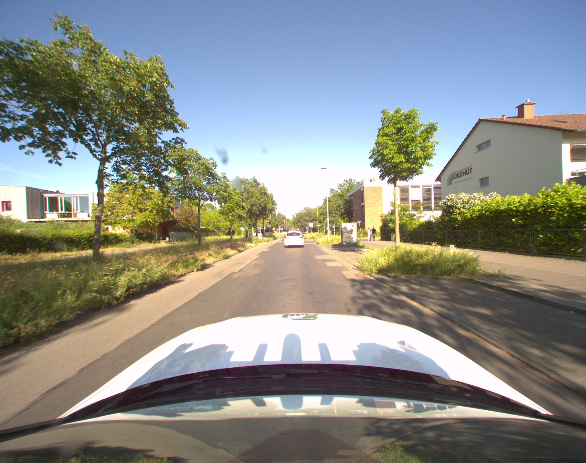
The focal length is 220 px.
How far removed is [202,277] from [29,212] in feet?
124

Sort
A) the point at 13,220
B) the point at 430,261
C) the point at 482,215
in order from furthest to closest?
the point at 13,220 → the point at 482,215 → the point at 430,261

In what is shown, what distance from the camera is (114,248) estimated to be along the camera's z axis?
62.5ft

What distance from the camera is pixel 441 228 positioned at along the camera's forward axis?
14.7 metres

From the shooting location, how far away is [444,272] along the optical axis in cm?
634

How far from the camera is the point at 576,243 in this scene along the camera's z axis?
7595 mm

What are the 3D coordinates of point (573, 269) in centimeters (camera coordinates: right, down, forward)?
(762, 108, 605)

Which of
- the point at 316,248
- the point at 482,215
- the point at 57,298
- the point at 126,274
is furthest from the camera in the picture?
the point at 316,248

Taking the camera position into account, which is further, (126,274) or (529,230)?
(529,230)

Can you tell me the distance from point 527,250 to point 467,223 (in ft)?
11.0

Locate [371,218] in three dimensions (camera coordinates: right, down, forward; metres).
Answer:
(14.20, -2.21, 41.73)

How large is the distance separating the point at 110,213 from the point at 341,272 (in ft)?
80.5

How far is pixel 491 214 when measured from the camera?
35.0 ft

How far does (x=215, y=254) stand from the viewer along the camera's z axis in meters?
13.2

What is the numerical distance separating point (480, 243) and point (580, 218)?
4.06m

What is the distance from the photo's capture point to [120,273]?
226 inches

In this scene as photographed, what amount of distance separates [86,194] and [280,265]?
36.4 meters

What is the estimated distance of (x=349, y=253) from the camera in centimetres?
1355

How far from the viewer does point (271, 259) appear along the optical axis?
38.9ft

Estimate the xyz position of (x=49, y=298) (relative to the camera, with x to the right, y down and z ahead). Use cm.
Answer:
(-466, 127, 413)

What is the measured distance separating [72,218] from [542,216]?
146ft

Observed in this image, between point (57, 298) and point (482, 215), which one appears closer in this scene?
point (57, 298)

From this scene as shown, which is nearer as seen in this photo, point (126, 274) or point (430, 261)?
point (126, 274)
